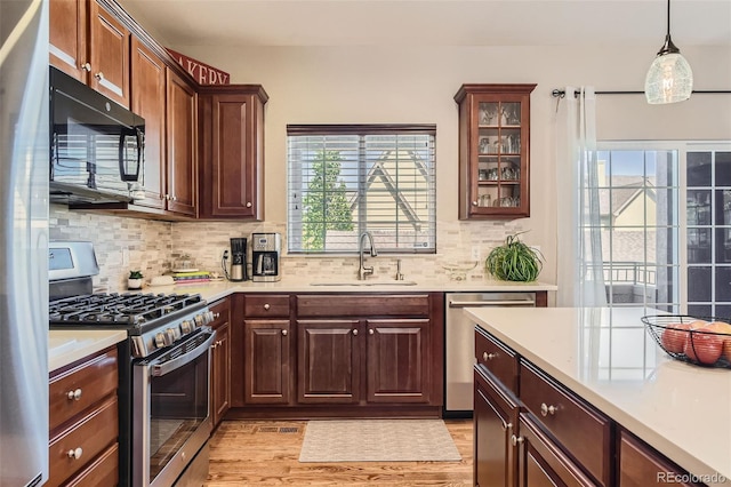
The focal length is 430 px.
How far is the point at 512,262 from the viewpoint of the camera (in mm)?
3303

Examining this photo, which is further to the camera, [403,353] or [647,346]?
[403,353]

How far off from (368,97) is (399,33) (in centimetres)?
52

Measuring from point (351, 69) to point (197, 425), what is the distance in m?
2.77

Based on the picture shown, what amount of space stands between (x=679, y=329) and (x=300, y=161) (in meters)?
2.94

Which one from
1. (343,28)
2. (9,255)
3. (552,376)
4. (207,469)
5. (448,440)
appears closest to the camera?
(9,255)

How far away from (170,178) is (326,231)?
126 centimetres

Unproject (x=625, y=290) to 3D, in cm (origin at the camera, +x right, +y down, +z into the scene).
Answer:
(211, 38, 351)

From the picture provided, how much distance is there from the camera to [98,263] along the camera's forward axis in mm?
2506

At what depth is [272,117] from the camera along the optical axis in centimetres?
349

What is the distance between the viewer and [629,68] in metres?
3.52

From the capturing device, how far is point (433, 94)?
350 cm

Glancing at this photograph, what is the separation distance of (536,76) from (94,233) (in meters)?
3.40

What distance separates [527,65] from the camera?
11.6 feet

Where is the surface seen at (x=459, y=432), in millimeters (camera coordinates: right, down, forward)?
(606, 1217, 2783)

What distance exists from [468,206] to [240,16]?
2.12 meters

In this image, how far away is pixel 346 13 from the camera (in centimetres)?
298

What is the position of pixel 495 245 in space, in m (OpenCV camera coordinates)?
(1.06, 0.01, 3.52)

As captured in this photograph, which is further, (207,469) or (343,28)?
(343,28)

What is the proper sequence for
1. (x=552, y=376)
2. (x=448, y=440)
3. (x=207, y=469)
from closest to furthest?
(x=552, y=376) → (x=207, y=469) → (x=448, y=440)

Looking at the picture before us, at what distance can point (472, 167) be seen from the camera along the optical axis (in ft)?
10.7

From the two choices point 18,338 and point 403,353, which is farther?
point 403,353

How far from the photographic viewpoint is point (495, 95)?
127 inches
